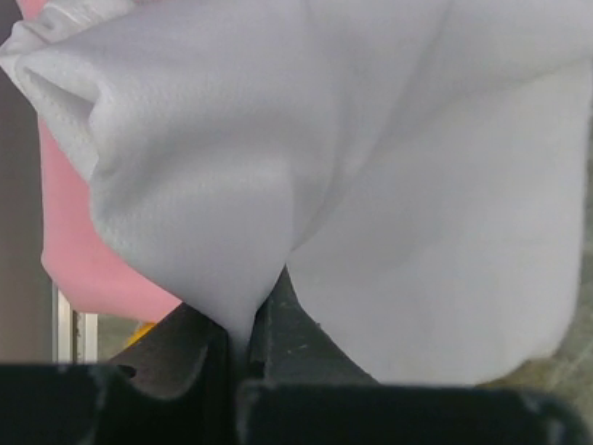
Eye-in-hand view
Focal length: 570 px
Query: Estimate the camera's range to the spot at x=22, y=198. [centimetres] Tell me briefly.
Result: The z-distance from the camera to the spot at x=22, y=198 is 33.9 centimetres.
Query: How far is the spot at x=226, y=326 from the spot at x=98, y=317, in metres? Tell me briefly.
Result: The spot at x=98, y=317 lies at a distance from the spot at x=226, y=326 of about 0.280 metres.
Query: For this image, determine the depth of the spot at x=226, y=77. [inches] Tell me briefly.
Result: The camera is separated from the spot at x=226, y=77 by 4.2 inches.
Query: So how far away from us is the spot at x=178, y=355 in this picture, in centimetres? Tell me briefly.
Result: The camera sees the spot at x=178, y=355 at a depth of 8.4 centimetres.
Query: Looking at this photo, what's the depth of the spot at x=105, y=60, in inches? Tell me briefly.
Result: The spot at x=105, y=60 appears at a camera distance of 3.9 inches.
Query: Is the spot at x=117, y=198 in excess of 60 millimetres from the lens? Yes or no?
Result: Yes
